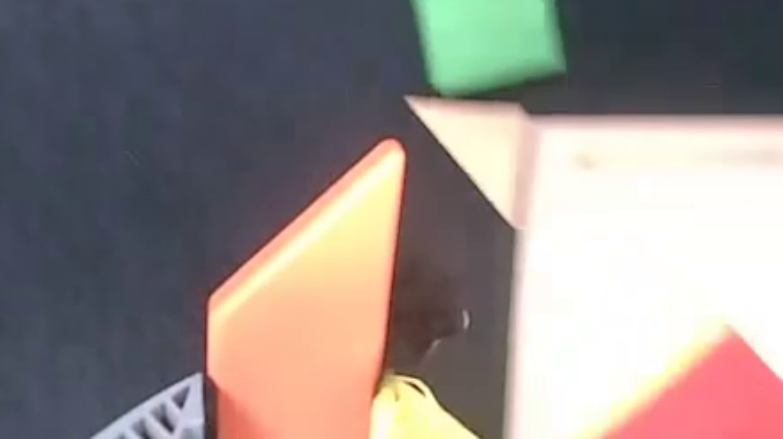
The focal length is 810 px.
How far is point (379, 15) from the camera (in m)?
0.237
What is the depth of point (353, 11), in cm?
23.8
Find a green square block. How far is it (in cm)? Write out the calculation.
Position in the image: (490, 18)
Endpoints: (418, 32), (554, 5)
Size in pixels = √((554 - 418)² + (32 - 5)²) = 139 px
Real size ≈ 3.8 cm
Distance = focal length · real size / size in pixels = 810 · 3.8 / 139 = 22.1 cm
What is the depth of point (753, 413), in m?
0.240
